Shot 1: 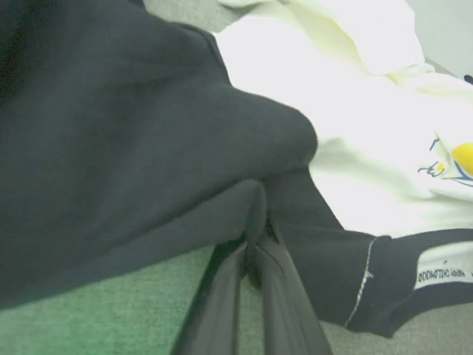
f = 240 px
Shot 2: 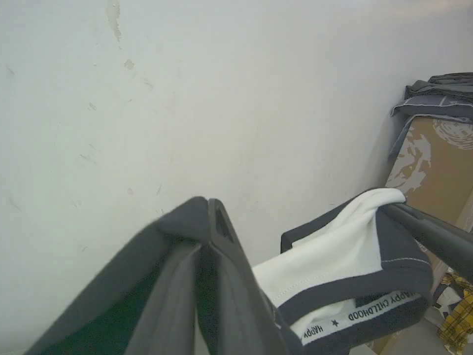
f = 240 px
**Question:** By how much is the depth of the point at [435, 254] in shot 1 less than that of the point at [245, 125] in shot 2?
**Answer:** 16.9 inches

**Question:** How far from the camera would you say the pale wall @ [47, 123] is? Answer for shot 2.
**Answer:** 14.6 inches

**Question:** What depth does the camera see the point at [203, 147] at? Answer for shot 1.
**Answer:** 4.1 inches

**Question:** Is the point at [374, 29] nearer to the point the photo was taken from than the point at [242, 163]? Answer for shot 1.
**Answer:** no

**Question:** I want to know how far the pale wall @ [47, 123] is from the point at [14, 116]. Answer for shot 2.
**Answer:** 1.9 inches

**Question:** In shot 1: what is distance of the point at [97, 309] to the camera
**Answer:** 3.6 inches

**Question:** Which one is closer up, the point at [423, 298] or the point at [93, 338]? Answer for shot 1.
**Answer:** the point at [93, 338]

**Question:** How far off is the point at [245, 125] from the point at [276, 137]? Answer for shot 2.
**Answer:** 3.8 inches

